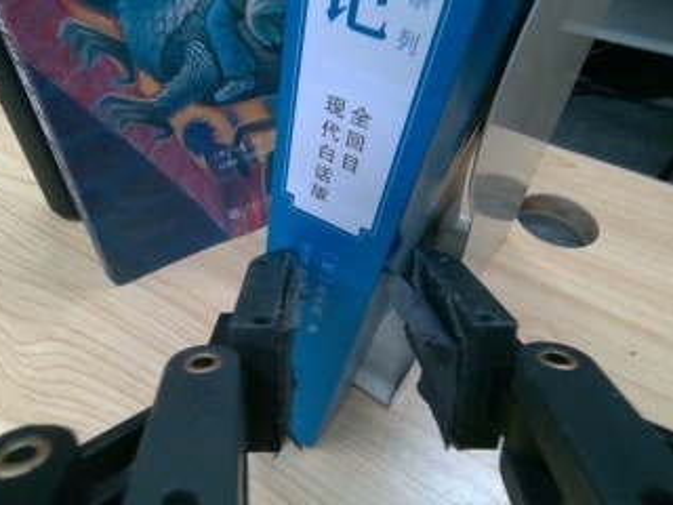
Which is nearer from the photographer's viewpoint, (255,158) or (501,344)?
(501,344)

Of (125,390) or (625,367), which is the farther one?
(625,367)

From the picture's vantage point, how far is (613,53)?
5.936 ft

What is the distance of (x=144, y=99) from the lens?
190 millimetres

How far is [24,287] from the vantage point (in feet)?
0.743

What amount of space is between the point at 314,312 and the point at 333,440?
3.35 inches

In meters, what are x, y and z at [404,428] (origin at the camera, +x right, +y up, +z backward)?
(0.028, -0.073, -0.192)

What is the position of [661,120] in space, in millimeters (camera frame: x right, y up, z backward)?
(1191, 484, -1733)

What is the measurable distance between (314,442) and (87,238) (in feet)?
0.566

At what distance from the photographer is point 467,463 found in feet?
0.601

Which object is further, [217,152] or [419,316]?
[217,152]

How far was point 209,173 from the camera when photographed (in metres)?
0.231

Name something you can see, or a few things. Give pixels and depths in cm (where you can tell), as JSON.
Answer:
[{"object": "metal bookend", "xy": [499, 179]}, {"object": "dragon cover", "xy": [173, 116], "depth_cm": 20.2}]

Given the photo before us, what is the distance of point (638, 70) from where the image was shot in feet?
5.940

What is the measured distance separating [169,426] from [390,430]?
15.1 cm

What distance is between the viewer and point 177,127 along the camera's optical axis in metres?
0.207

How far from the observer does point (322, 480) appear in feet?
0.572
